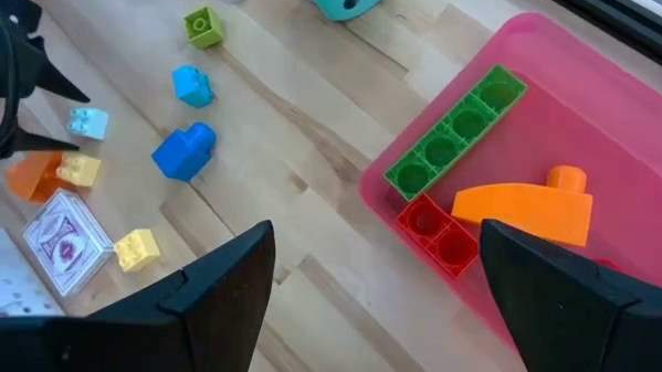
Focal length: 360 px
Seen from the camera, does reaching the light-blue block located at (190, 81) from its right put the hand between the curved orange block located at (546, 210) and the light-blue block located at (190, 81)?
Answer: Yes
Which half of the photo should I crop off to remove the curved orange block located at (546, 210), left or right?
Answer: Right
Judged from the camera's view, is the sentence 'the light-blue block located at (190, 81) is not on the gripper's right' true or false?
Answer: True
